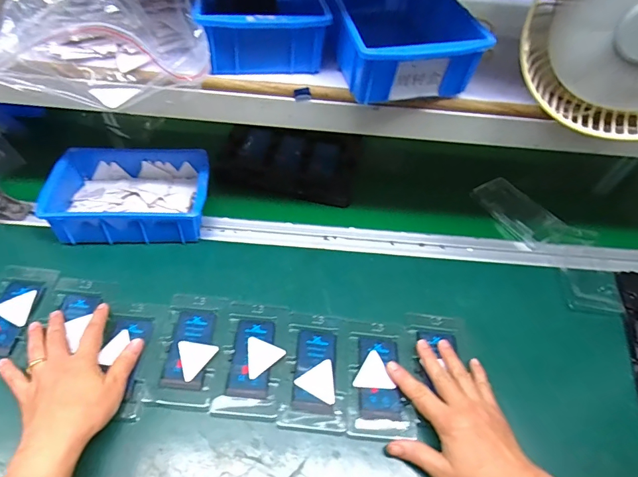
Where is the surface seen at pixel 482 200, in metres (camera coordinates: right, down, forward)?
(0.260, -0.062, 0.653)

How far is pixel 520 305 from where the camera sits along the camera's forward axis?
0.550 meters

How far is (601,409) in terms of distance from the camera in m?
0.484

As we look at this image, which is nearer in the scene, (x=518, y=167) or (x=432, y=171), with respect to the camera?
(x=432, y=171)

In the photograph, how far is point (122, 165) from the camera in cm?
58.0

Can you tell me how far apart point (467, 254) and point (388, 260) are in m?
0.117

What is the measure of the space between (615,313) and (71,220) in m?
0.708

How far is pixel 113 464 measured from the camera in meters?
0.393

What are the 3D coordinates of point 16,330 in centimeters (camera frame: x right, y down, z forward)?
(-34.8, 10.5, 45.9)

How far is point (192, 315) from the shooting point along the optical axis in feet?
1.591

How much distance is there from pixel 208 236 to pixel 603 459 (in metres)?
0.531

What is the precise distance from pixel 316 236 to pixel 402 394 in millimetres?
239

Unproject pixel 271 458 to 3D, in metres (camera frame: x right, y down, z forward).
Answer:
(-0.048, 0.218, 0.417)

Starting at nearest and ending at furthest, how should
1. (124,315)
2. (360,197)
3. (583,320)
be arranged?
(124,315)
(583,320)
(360,197)

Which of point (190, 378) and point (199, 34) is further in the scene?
point (190, 378)

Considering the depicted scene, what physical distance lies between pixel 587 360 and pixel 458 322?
15.6 cm

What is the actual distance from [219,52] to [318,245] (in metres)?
0.295

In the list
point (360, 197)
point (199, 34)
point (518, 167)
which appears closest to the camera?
point (199, 34)

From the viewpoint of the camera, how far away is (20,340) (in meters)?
0.450

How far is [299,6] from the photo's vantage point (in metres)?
0.535

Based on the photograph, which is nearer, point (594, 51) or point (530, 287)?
point (594, 51)

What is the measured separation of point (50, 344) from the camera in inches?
16.75

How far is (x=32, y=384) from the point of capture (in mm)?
403
